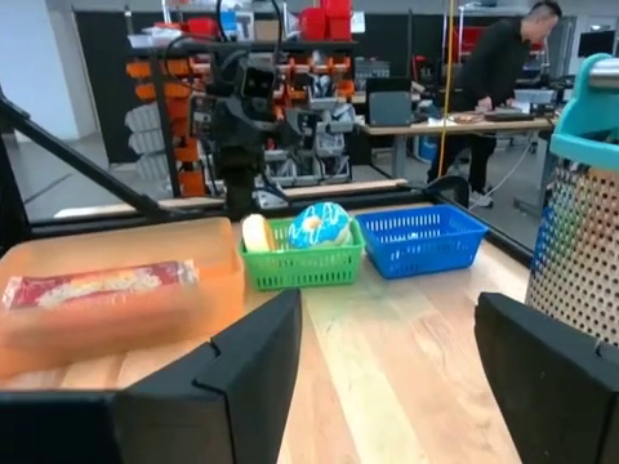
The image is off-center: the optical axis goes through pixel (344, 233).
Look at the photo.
> In the camera's frame, with x right, y up, z forward, what is the (x, y, z) position of the blue doughnut in meters?
[-0.032, 0.007, 0.513]
> Please provide the camera-relative position of the red food packet as an (x, y, z) triple in meters, using the convention x right, y up, z forward.
[-0.324, -0.061, 0.426]
> Could you estimate the x, y, z coordinates of the white-frosted donut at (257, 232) relative to the camera? I'd like them in meters, and the axes are x right, y up, z forward.
[-0.109, 0.001, 0.511]
